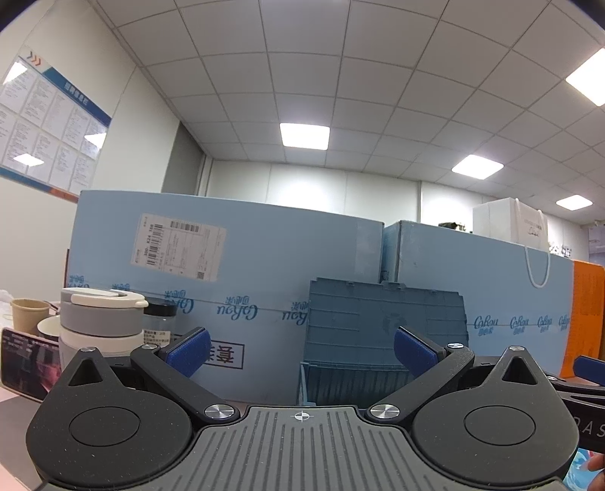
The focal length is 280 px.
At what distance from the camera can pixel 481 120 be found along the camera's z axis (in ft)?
7.106

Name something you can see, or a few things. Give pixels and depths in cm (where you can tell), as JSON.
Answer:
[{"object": "brown paper cup", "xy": [28, 311]}, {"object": "phone", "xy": [27, 362]}, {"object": "black cap", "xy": [162, 309], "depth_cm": 28.5}]

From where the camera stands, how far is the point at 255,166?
4177 mm

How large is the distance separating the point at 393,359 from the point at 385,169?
4.039 metres

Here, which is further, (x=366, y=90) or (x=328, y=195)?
(x=328, y=195)

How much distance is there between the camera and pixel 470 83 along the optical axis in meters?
1.706

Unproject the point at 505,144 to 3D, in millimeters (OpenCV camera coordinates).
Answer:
(2315, -1340, 2415)

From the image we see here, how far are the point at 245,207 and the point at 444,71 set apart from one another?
2293 mm

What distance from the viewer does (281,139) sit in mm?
3417

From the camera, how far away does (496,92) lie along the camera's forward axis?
5.519 feet

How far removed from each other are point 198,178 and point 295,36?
279.7cm

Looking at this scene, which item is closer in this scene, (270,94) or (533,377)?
(533,377)

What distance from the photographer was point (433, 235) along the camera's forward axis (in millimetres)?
368

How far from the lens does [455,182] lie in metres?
3.843

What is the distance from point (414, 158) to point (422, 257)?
140.57 inches

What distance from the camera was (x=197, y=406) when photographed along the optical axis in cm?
6.0

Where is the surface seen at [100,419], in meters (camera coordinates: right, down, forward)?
(-0.047, 0.037, 0.045)
